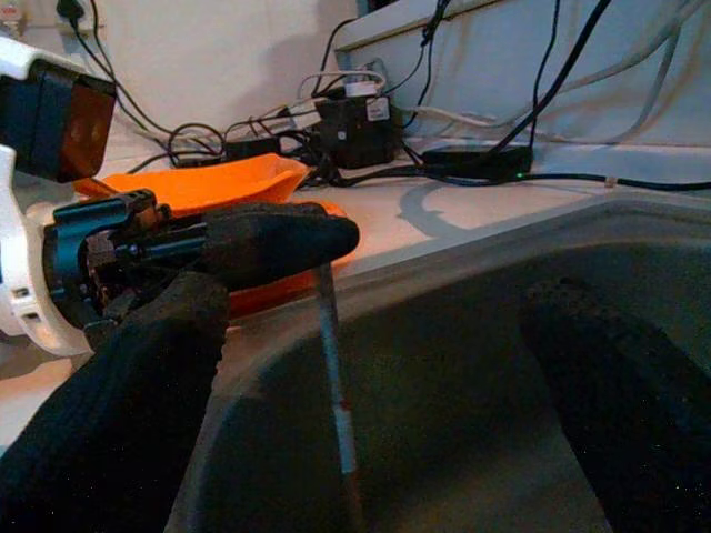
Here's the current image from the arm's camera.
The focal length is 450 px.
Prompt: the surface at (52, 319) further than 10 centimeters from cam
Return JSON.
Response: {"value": true}

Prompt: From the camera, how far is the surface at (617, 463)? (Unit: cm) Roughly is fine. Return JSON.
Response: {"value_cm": 7}

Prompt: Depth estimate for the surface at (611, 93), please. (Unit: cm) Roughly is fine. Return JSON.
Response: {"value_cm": 41}

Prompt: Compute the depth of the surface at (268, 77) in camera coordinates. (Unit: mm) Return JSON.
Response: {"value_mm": 811}

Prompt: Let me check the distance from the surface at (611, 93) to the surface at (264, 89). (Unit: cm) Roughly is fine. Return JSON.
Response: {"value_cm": 59}

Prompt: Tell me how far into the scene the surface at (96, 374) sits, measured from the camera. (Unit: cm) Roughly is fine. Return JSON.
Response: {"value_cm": 6}

